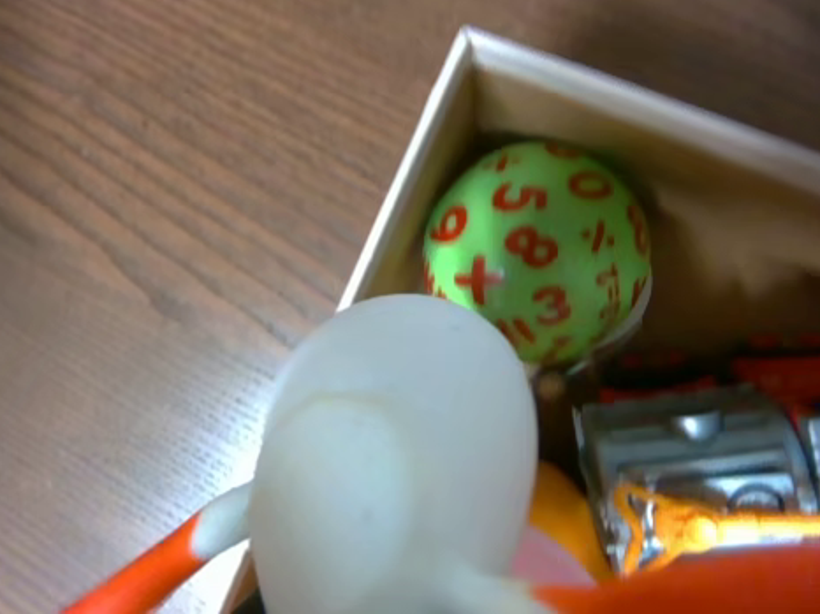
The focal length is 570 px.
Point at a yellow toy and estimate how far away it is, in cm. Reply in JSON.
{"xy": [692, 528], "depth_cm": 14.1}
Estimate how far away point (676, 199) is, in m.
0.190
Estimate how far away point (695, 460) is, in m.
0.147
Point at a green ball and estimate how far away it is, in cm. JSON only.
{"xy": [535, 234], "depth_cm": 14.7}
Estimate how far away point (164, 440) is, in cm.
25.4
